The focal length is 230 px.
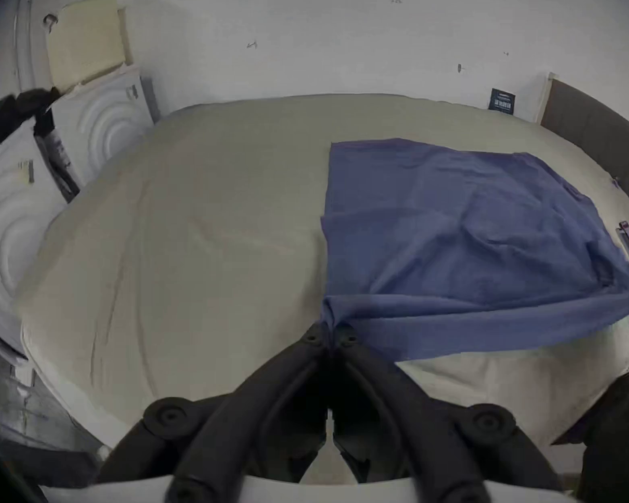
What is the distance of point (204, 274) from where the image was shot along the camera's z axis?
258mm

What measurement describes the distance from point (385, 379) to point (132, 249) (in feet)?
1.272

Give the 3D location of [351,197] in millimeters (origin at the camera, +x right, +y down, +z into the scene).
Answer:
(52, -76, 312)

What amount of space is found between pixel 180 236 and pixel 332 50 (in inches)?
38.56

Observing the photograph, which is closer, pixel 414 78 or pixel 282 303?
pixel 282 303

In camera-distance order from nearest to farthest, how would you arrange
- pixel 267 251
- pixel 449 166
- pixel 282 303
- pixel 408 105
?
pixel 282 303 < pixel 267 251 < pixel 449 166 < pixel 408 105

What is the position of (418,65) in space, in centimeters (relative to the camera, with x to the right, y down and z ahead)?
(46.0, -83.7, 72.4)

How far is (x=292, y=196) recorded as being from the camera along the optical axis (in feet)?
1.088

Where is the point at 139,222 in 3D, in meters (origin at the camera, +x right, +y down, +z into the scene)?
(-0.312, -0.043, 0.331)

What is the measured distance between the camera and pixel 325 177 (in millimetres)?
358

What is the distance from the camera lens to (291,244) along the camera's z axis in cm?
27.5

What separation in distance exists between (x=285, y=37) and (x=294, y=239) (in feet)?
3.258

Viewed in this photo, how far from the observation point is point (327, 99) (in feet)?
2.513

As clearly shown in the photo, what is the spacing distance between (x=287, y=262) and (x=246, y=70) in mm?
1049

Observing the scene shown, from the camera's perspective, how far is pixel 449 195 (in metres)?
0.289

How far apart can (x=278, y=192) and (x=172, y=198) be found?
0.208 metres

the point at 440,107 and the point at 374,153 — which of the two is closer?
the point at 374,153

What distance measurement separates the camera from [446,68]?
0.705 metres

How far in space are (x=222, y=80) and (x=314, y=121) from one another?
2.296ft

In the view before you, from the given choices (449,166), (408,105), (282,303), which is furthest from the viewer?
(408,105)

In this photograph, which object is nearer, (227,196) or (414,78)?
(227,196)

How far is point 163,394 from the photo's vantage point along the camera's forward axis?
17.3cm

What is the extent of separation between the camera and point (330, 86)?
0.859 metres
